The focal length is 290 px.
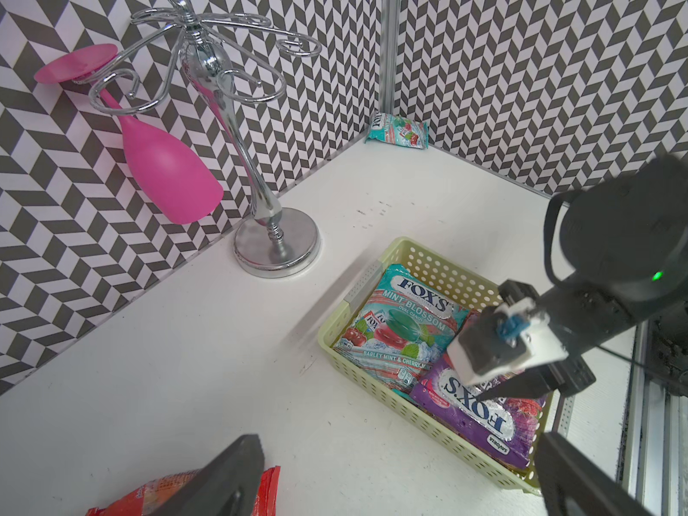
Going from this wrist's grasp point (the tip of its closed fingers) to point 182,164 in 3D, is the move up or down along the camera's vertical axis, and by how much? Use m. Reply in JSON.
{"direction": "up", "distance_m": 0.163}

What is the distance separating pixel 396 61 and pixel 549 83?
13.95 inches

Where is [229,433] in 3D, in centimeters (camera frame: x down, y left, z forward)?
(20.6, 14.0, 37.0)

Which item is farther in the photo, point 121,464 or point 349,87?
point 349,87

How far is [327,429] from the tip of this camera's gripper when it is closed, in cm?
31.2

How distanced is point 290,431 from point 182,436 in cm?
13.2

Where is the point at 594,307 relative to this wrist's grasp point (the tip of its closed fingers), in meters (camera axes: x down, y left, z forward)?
(-0.022, -0.176, 0.102)

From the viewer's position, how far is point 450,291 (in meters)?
0.437

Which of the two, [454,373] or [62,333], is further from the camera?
[62,333]

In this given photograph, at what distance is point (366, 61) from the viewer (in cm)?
68.6

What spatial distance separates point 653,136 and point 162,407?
92.4 centimetres

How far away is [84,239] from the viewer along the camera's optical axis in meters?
0.429

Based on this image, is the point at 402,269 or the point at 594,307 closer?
the point at 594,307

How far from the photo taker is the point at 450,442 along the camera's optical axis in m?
0.308

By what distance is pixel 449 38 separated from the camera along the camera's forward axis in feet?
2.077

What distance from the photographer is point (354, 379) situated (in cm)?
37.7

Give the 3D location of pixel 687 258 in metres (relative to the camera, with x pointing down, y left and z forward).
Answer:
(-0.001, -0.182, 0.129)

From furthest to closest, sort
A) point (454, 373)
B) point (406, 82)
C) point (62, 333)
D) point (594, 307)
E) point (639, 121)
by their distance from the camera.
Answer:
point (406, 82) → point (639, 121) → point (62, 333) → point (454, 373) → point (594, 307)

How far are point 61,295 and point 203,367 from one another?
19.9 centimetres

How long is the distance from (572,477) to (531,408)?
0.967 ft

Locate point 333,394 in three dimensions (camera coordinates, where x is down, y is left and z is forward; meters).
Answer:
(0.175, 0.012, 0.387)

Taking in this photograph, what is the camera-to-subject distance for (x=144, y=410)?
398 millimetres

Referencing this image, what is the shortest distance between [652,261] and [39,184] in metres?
0.556

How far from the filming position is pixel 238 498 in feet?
0.268

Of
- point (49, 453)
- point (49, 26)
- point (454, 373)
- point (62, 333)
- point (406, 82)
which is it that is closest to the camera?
point (454, 373)

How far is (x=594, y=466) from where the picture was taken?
6.0 cm

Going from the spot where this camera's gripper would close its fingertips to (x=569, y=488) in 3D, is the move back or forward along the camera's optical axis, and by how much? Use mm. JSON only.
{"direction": "back", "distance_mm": 28}
